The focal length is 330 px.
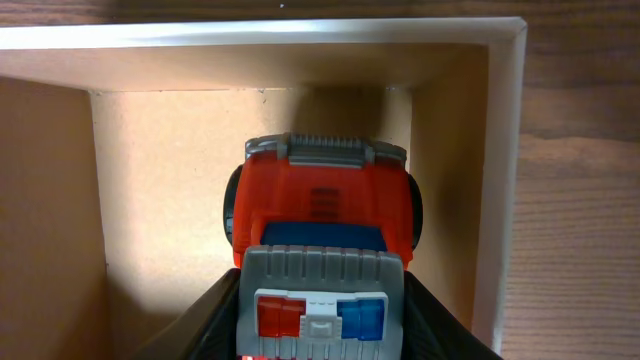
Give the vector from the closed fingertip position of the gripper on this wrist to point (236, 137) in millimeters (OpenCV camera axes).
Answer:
(-44, -58, 85)

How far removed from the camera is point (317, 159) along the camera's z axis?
0.094 meters

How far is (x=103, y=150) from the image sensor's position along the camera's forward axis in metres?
0.186

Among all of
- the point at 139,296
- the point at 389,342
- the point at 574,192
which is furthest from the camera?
the point at 139,296

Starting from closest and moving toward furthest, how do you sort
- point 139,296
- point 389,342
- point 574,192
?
point 389,342
point 574,192
point 139,296

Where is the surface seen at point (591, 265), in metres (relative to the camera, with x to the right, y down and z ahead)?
(0.152, 0.048, 0.178)

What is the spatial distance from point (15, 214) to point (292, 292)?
138 millimetres

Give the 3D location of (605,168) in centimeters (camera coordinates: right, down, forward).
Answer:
(15.3, -0.5, 17.1)

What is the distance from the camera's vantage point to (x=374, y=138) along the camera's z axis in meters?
0.174

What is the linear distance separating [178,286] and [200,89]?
0.117 metres

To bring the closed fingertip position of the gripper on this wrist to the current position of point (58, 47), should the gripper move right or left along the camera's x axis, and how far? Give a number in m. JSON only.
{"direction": "left", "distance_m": 0.071}

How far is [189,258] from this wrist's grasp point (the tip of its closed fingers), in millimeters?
124

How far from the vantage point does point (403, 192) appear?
0.094 metres

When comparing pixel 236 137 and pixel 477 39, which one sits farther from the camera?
pixel 236 137

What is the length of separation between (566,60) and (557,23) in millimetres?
19

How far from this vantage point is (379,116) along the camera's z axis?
0.567 feet

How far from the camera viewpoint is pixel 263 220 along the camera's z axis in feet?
0.289

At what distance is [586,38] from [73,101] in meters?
0.266

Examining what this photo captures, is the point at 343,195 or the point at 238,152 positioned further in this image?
the point at 238,152

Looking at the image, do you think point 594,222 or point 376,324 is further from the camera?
point 594,222

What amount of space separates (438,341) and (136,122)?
7.36 inches

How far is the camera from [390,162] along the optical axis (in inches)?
3.90

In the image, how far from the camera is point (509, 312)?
18.5cm

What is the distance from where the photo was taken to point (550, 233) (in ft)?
0.582

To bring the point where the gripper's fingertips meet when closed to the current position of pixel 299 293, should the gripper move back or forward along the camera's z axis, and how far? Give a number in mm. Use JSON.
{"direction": "back", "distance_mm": 19}

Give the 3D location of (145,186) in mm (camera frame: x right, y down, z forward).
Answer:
(-100, 5, 188)

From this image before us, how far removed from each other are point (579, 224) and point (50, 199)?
0.895 ft
